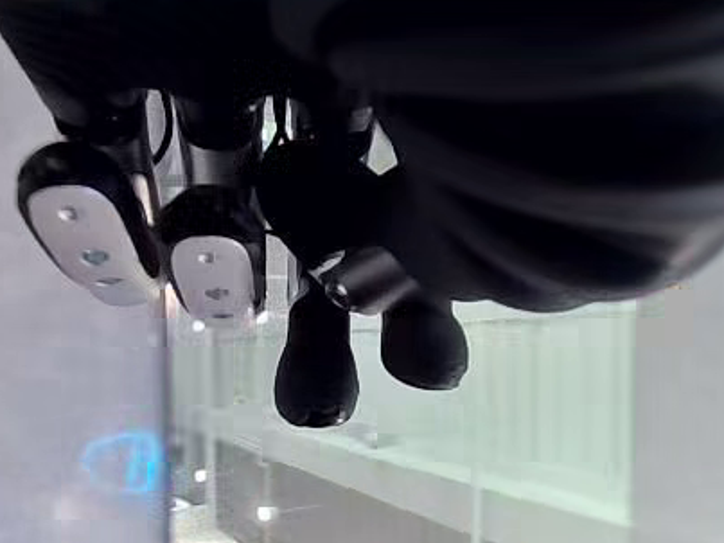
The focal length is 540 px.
In terms of distance to the camera, which is greater: the surface at [559, 222] or the surface at [290, 112]?
the surface at [290, 112]
What's the distance from my viewpoint to the surface at [211, 249]? No need to be exact.
10 cm
What's the straight distance from the surface at [424, 272] over to the surface at [410, 326]? No need to be exact.
2 cm
